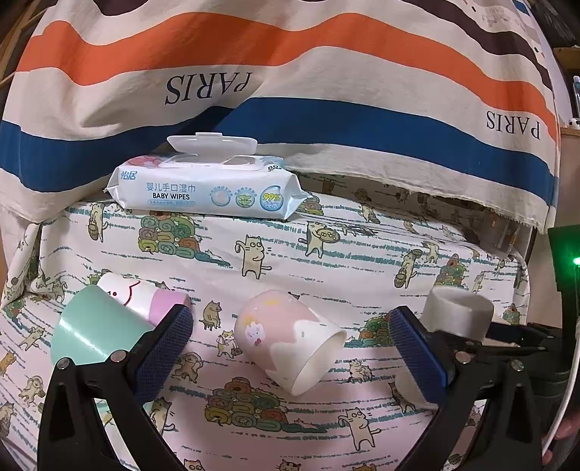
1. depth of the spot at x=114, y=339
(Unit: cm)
12.9 centimeters
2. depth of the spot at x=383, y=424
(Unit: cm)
16.3 centimeters
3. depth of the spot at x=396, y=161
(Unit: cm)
28.9 centimeters
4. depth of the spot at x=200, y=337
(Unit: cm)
25.5 centimeters
